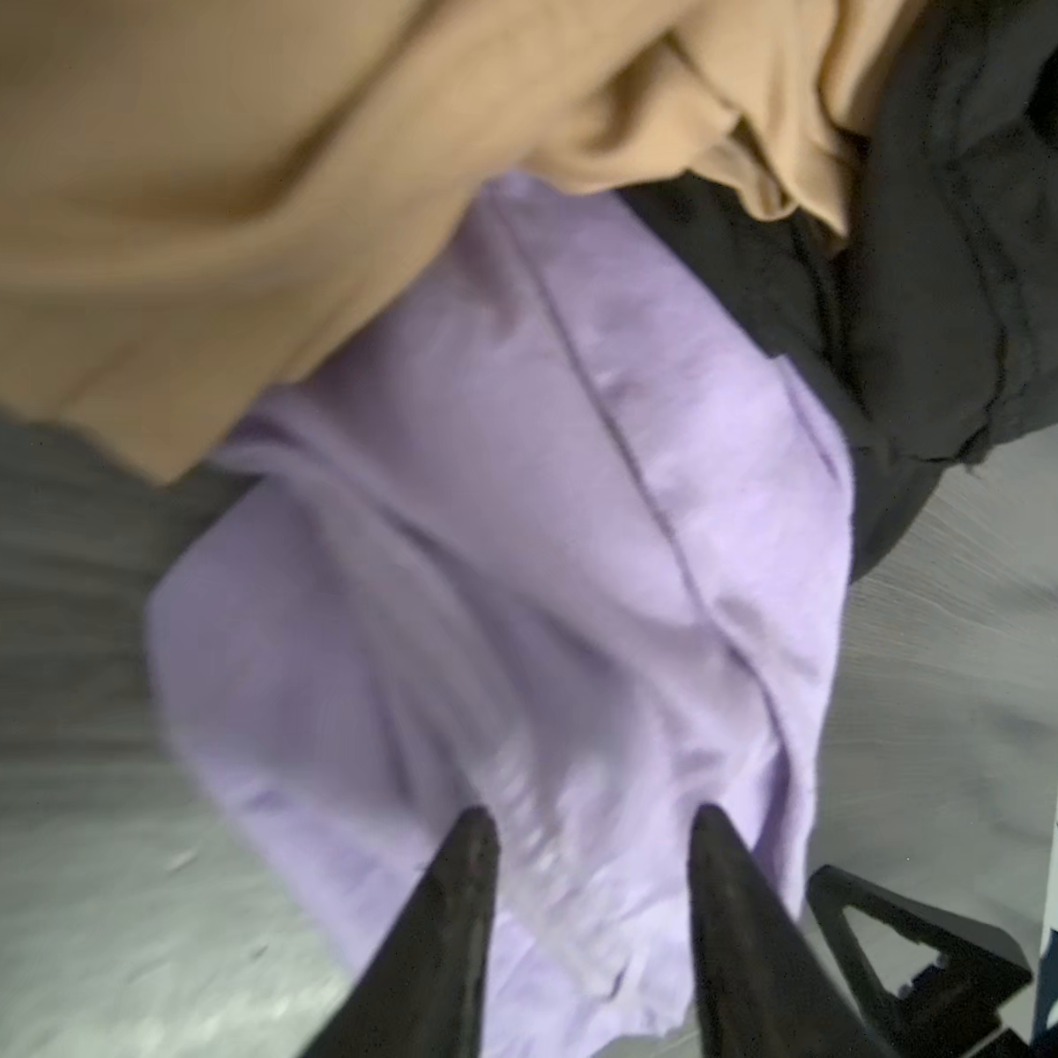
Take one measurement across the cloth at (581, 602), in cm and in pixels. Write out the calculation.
Physical size ≈ 14.3 cm
Endpoints: (289, 884), (805, 387)
Size in pixels = √((805 − 289)² + (884 − 387)²) = 716 px
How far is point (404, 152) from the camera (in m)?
0.067
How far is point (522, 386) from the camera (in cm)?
10.1
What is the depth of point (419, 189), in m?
0.072
